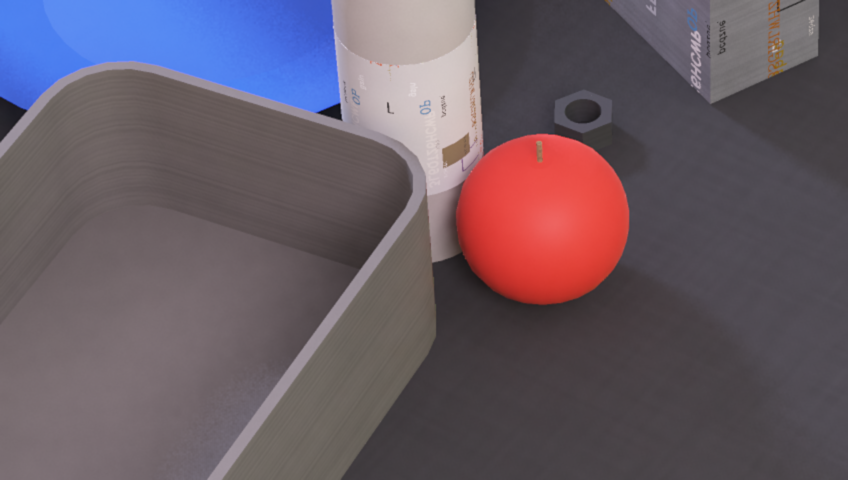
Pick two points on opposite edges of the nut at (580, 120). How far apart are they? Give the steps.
True span: about 2.6 cm
Edges: (554, 120), (611, 120)
Span in pixels = 611 - 554 = 57 px
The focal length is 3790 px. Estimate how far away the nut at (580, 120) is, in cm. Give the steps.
Distance = focal length * true span / span in pixels = 3790 * 2.6 / 57 = 172.9 cm
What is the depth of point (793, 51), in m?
1.730
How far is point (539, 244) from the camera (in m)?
1.588
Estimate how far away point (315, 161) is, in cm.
161.8
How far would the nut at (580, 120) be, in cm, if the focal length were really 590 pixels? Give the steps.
Distance = focal length * true span / span in pixels = 590 * 2.6 / 57 = 26.9 cm
